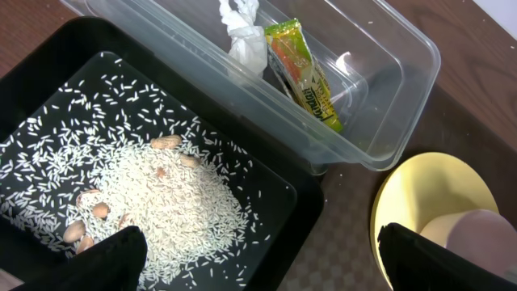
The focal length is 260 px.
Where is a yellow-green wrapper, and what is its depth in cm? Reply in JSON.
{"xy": [303, 73], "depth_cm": 27.8}
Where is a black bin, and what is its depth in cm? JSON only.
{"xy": [48, 48], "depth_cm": 20.9}
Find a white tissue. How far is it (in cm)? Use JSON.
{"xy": [243, 36], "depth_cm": 25.3}
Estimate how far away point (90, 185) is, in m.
0.23
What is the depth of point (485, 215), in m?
0.28
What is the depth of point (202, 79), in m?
0.23
